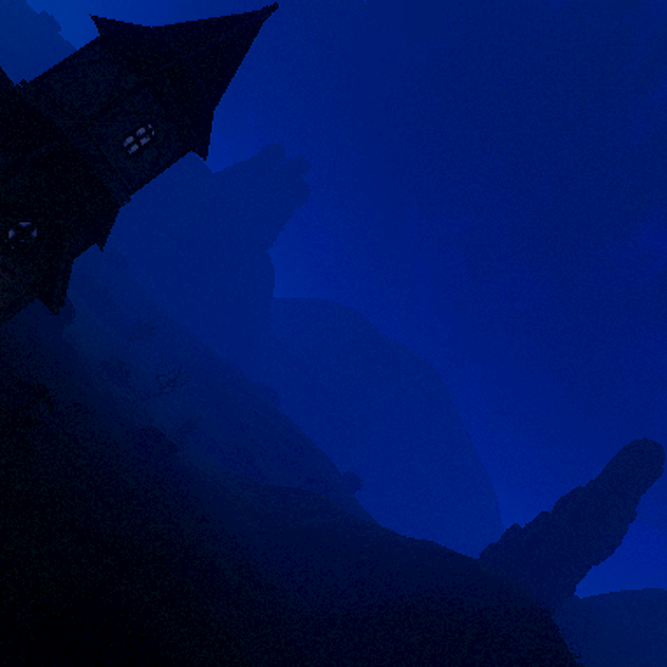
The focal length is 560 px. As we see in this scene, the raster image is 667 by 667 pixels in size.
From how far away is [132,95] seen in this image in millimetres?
22741

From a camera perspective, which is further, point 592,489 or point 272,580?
point 592,489

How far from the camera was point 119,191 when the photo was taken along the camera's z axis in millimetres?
24364

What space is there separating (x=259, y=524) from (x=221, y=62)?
4161cm

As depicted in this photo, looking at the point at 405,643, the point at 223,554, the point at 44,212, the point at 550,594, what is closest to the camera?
the point at 44,212

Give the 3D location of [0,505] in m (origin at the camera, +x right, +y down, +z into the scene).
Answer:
(-10.13, 5.49, 18.52)

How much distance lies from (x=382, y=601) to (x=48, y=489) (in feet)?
89.3

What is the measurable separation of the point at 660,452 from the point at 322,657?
56.4 meters

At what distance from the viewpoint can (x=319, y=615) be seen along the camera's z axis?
119 feet

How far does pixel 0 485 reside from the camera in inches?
782

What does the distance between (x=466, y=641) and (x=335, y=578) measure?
608 inches

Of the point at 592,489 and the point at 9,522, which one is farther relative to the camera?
the point at 592,489

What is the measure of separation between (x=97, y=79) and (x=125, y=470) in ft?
74.2

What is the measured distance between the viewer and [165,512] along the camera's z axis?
35396mm

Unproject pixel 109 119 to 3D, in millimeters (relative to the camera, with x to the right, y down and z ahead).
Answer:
(-7585, -7194, 22725)

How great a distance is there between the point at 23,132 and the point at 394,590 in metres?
39.8

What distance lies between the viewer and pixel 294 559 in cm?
4968

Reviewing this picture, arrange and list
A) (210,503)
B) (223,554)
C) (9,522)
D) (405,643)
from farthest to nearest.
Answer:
(210,503), (223,554), (405,643), (9,522)

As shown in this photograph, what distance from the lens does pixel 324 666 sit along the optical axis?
30.0m

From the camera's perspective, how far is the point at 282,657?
27027 millimetres

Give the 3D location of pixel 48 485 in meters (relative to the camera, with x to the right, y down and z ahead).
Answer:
(-11.01, 6.20, 23.34)

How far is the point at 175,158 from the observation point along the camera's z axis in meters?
25.3
